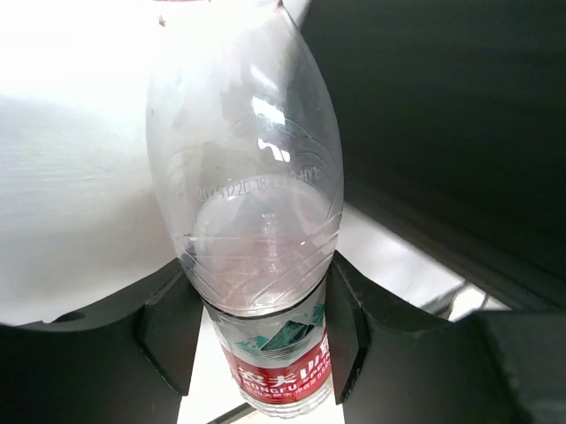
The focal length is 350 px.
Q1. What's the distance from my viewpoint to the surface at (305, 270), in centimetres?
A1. ~11.8 centimetres

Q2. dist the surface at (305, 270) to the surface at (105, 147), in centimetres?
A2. ~12.6 centimetres

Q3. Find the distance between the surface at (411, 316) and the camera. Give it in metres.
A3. ~0.074 metres

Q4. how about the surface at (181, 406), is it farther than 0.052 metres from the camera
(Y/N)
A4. Y

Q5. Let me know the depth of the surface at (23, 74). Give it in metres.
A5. ~0.146 metres

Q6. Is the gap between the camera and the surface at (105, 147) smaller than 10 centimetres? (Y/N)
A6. N

